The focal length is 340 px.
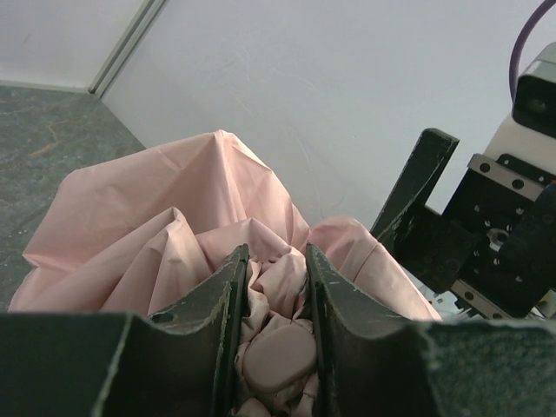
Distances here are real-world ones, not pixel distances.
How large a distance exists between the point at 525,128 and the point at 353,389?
0.199 metres

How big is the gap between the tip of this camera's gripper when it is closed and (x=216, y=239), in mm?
34

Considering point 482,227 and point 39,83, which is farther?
point 39,83

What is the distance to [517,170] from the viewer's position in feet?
0.649

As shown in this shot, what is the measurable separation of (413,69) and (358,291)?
2.341ft

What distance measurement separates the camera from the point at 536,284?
200 millimetres

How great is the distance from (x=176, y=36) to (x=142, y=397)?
34.92 inches

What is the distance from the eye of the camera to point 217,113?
31.79 inches

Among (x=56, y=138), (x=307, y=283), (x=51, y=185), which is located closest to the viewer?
(x=307, y=283)

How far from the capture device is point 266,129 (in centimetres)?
79.1

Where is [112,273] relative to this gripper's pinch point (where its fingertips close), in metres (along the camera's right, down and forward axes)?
(-0.080, 0.011, 0.013)

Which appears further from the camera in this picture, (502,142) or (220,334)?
(502,142)

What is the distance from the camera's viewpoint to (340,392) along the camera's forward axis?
6.7 cm

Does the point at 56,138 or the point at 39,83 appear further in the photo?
the point at 39,83

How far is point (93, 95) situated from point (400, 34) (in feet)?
2.336

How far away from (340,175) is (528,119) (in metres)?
0.594

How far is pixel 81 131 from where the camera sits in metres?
0.685

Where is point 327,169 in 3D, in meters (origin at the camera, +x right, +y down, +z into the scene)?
(0.102, -0.091, 0.782)

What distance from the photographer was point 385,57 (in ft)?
2.280

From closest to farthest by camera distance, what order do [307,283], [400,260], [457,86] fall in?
[307,283] → [400,260] → [457,86]

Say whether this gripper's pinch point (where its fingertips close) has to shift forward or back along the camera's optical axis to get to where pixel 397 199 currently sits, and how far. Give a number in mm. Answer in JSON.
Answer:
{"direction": "forward", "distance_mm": 69}

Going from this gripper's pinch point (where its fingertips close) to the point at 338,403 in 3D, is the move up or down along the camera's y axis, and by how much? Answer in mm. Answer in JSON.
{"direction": "down", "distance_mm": 21}

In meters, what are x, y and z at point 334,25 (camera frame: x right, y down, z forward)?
(0.107, -0.382, 0.702)

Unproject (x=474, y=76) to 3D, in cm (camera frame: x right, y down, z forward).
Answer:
(37.8, -26.3, 66.5)

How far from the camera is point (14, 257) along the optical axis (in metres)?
0.422

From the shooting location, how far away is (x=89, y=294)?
0.159 meters
